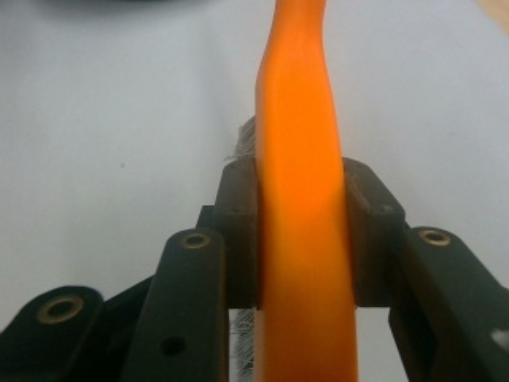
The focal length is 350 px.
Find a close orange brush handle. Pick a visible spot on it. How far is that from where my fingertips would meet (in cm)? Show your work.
Where the fingertips would meet: pixel (295, 211), depth ≈ 11.2 cm
Close orange brush handle: pixel (304, 317), depth ≈ 7.5 cm
Ahead = object depth − fingertip depth = 7.5 − 11.2 = -3.7 cm
Right of the fingertips ≈ -0.1 cm
Down from the fingertips ≈ 2.1 cm
Distance = √(ahead² + right² + down²) = √((-3.7)² + (-0.1)² + 2.1²) = 4.3 cm
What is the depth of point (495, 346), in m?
0.046
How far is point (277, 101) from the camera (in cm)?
8.4
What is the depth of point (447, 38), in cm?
25.7
